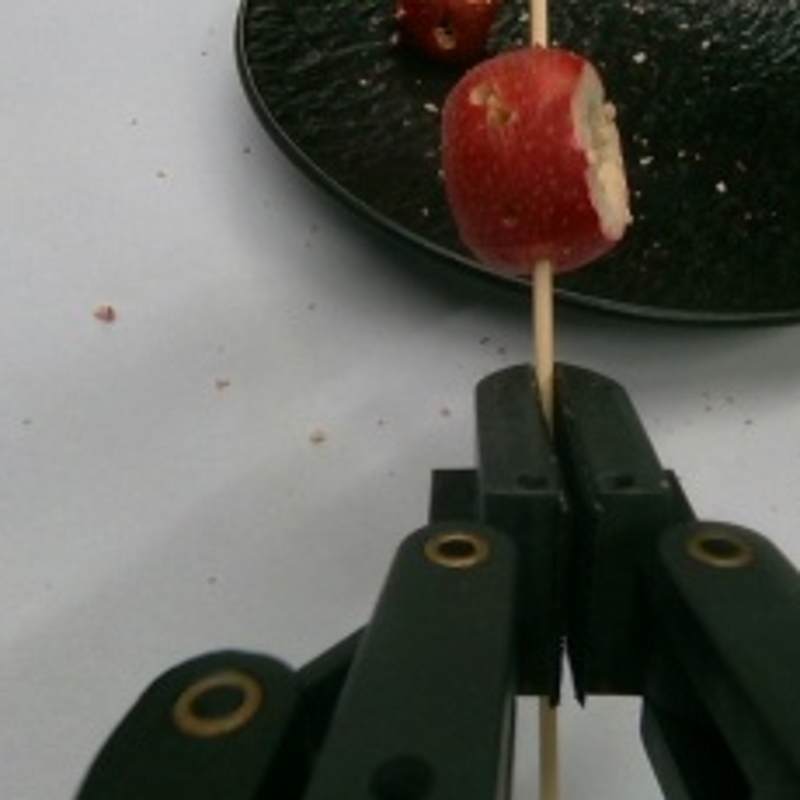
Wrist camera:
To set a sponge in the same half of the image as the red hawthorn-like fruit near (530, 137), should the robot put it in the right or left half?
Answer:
Right
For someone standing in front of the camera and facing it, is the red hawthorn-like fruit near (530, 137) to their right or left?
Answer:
Left
